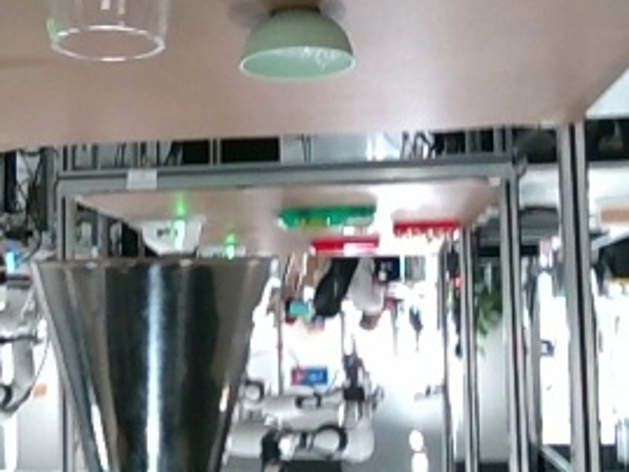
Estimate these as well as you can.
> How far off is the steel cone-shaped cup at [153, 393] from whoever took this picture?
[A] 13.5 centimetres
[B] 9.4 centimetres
A
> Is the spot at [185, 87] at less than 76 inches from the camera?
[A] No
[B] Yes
B
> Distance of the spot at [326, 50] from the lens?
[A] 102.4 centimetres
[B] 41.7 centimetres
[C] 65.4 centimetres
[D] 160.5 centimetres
A
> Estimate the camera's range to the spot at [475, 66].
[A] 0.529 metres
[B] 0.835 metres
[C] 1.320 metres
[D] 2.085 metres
C
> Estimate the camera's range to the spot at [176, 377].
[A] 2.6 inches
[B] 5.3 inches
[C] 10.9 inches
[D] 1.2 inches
B
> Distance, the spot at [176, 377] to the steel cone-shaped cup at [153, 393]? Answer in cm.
0.4 centimetres
